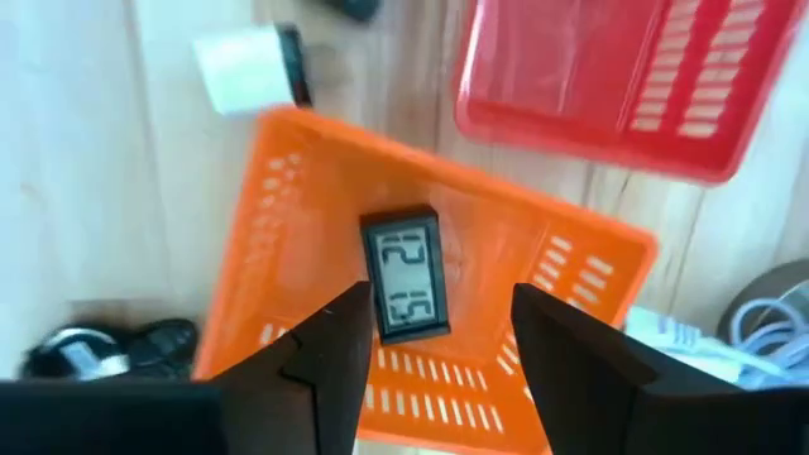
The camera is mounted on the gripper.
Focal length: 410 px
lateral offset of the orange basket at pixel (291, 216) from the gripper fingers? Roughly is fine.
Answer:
For the fingers to line up with the orange basket at pixel (291, 216), the hand should shift 0.06 m to the left.
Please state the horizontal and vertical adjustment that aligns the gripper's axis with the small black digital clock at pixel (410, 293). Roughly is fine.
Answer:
To line the gripper up with the small black digital clock at pixel (410, 293) in its own frame, it should move 0.01 m to the left and 0.04 m down.
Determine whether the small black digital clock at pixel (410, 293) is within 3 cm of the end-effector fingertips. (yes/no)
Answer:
No
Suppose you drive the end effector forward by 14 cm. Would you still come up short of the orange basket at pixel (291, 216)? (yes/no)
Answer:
No
